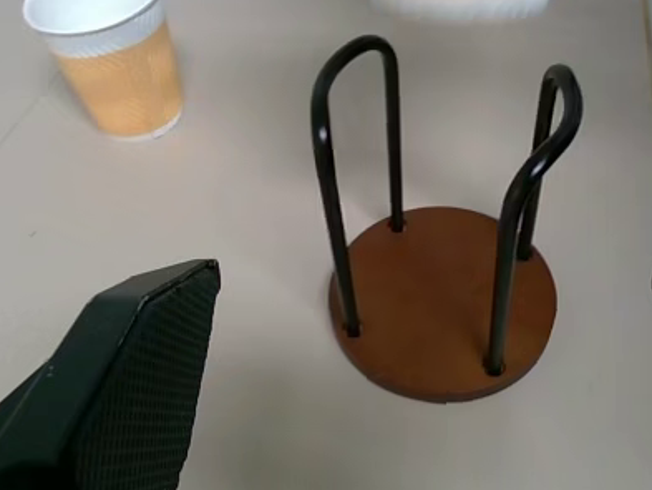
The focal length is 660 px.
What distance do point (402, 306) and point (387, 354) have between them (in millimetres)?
26

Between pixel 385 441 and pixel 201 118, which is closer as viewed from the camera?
pixel 385 441

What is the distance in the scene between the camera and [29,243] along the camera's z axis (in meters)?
0.365

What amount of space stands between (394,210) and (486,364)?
88mm

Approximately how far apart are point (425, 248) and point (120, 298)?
0.251 meters

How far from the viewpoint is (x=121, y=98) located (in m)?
0.375

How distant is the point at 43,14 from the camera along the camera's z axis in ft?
1.162

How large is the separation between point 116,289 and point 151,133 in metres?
0.338

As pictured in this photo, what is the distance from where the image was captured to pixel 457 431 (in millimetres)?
269

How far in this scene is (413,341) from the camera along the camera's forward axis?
0.954ft

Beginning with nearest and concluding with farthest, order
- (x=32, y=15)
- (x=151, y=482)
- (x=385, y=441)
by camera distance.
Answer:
1. (x=151, y=482)
2. (x=385, y=441)
3. (x=32, y=15)

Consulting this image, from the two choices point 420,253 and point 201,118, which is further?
point 201,118

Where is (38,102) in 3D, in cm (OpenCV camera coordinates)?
(-19.0, -9.5, 44.2)

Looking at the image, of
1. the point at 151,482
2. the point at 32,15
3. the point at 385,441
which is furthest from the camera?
the point at 32,15

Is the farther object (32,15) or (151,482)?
(32,15)

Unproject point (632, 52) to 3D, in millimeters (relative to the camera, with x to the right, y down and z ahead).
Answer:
(196, -123, 402)

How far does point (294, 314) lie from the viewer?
0.312m

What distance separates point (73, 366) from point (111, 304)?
0.45 inches

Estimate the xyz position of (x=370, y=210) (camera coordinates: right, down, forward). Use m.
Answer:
(0.024, -0.018, 0.345)

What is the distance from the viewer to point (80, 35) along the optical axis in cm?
33.5

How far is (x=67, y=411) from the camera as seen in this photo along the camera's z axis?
0.064 metres

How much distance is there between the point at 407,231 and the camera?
1.074 ft
